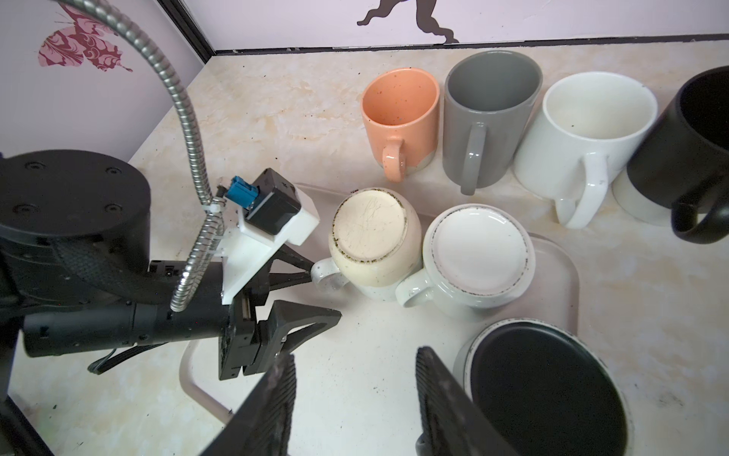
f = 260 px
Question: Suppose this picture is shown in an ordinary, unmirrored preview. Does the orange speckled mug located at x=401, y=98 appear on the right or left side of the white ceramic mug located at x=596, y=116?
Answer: Left

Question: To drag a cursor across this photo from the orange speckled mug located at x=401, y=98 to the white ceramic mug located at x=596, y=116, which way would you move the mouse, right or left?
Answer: Right

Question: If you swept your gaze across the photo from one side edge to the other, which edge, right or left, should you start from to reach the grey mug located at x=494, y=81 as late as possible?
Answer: Left

